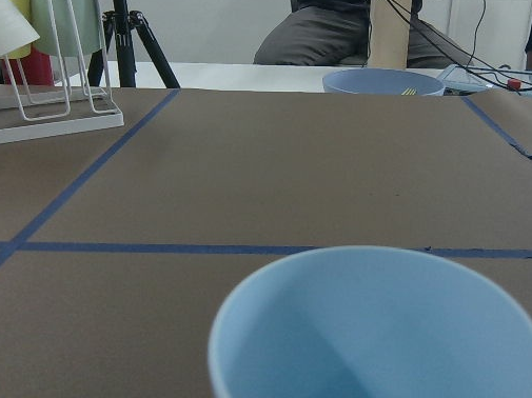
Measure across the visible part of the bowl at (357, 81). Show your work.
True size: about 19.7 cm
Edges: (322, 79), (442, 83)
Size in pixels = sqrt((442 - 322)^2 + (83 - 79)^2) = 120 px
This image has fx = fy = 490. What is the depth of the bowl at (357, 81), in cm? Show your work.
Depth = focal length * true size / size in pixels = 490 * 19.7 / 120 = 80.4 cm
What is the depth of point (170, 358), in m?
0.230
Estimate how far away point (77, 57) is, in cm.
53.8
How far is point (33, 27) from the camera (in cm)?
47.5
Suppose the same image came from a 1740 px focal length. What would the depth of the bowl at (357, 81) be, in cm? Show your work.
Depth = focal length * true size / size in pixels = 1740 * 19.7 / 120 = 285.6 cm
